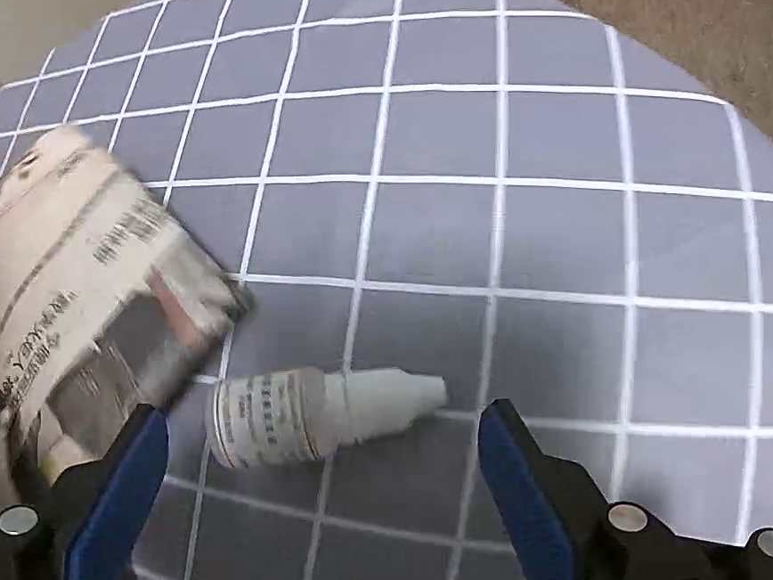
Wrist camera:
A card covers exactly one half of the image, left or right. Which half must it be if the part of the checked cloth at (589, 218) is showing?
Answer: left
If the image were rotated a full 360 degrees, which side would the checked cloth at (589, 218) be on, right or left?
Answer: right
